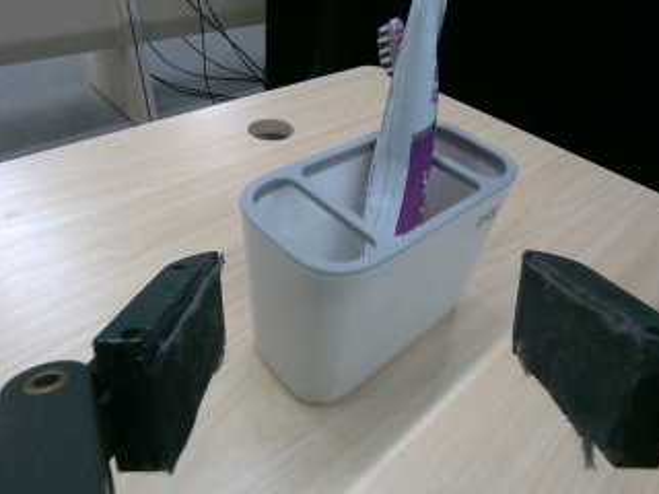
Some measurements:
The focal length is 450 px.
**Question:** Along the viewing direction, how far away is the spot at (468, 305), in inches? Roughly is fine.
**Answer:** around 12 inches

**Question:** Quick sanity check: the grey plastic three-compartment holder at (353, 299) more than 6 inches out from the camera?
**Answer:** yes

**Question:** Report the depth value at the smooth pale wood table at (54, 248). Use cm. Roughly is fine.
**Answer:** around 32 centimeters

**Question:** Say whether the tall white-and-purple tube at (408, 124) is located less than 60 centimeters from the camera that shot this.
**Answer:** yes

